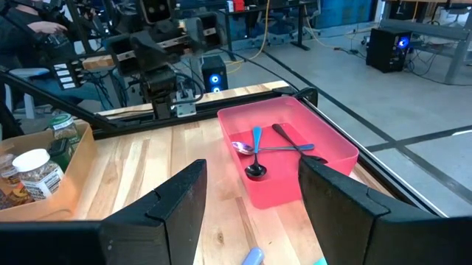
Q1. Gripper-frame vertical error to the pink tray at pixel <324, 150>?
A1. down by 148 millimeters

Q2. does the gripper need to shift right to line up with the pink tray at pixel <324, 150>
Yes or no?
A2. yes

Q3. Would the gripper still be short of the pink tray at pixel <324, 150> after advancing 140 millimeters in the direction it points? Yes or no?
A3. yes

